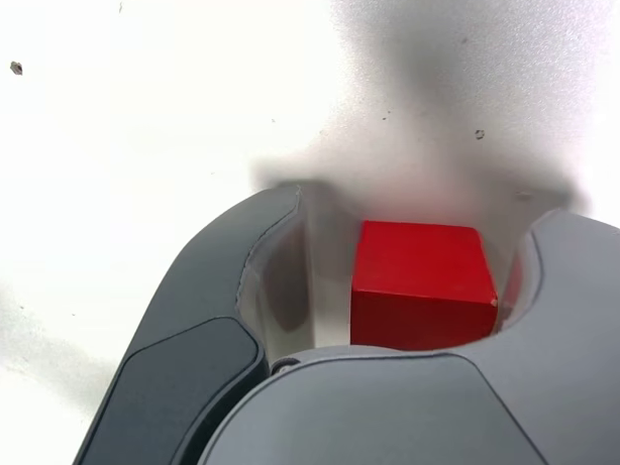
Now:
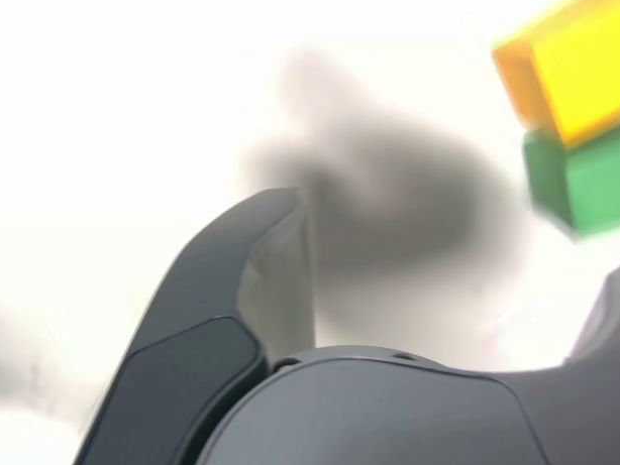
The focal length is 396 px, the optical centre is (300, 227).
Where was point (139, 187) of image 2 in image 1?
[92, 358]
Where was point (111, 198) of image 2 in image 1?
[67, 358]
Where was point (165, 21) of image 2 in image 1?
[115, 265]
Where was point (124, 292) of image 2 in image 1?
[78, 414]
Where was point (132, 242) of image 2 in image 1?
[86, 388]
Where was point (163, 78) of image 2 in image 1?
[113, 299]
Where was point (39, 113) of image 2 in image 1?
[5, 292]
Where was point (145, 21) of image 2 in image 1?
[98, 260]
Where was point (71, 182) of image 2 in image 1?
[32, 340]
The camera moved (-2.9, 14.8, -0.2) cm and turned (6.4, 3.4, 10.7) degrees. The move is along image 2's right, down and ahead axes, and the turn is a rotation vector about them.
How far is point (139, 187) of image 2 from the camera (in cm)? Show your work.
In image 1: (92, 358)
Lens distortion: small
Corrected for the turn = (92, 358) rotated by (-6.4, -3.4, -10.7) degrees = (84, 457)
Parallax in y = 457 − 187 = 270 px
Pixels from centre = 457 − 227 = 230 px
Depth = (focal length × move down − pixels from centre × move ahead) / parallax = (396 × 14.8 − 230 × (-0.2)) / 270 = (5860.8 − (-46)) / 270 = 5906.8 / 270 = 21.9 cm
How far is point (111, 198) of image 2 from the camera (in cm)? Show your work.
In image 1: (67, 358)
Lens distortion: small
Corrected for the turn = (67, 358) rotated by (-6.4, -3.4, -10.7) degrees = (57, 463)
Parallax in y = 463 − 198 = 265 px
Pixels from centre = 463 − 227 = 236 px
Depth = (focal length × move down − pixels from centre × move ahead) / parallax = (396 × 14.8 − 236 × (-0.2)) / 265 = (5860.8 − (-47.2)) / 265 = 5908 / 265 = 22.3 cm
